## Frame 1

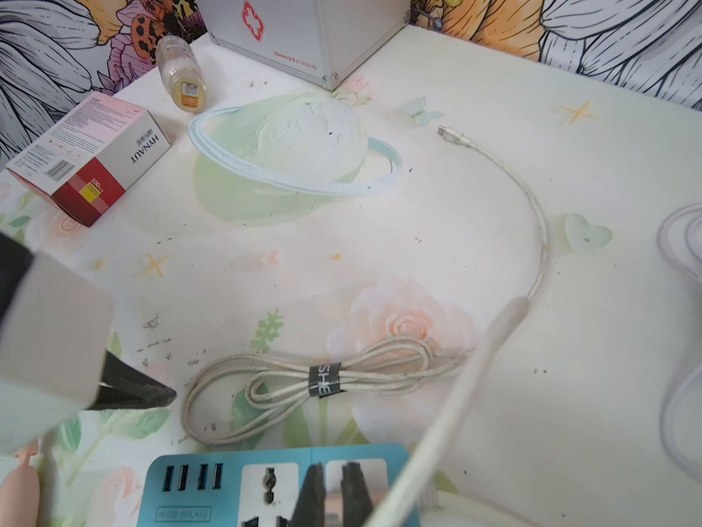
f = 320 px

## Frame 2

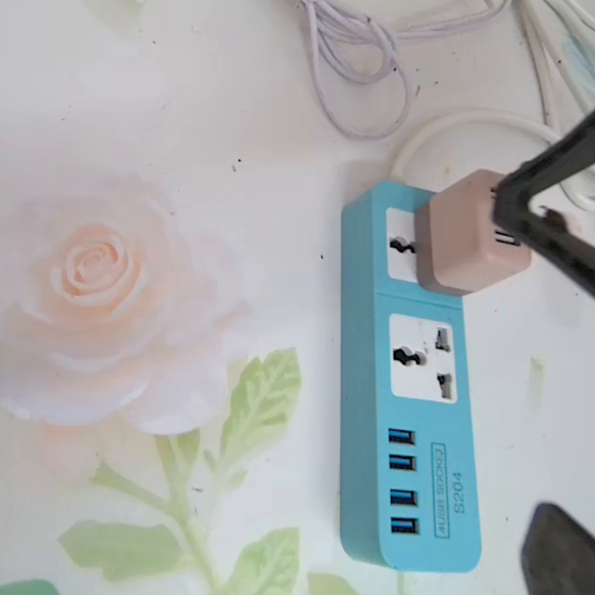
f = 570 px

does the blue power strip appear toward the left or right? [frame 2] right
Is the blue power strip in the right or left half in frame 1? left
